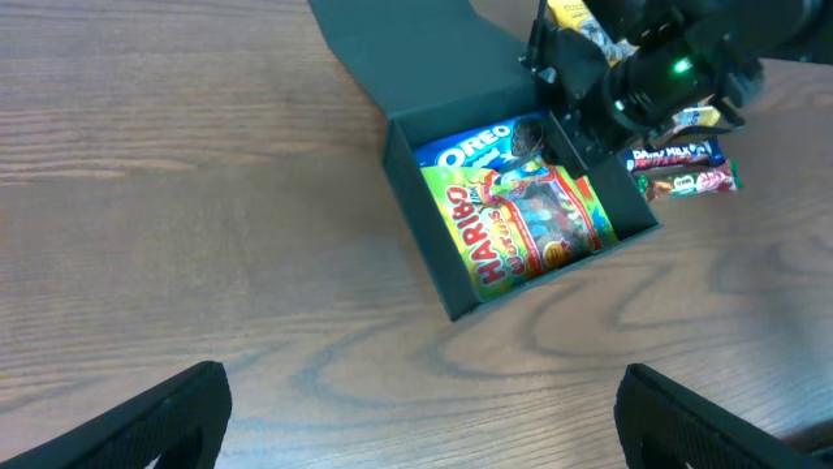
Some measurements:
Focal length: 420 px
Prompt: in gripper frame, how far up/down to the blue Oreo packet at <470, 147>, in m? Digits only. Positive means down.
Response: 0.04

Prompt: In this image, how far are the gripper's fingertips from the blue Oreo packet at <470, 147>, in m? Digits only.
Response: 0.36

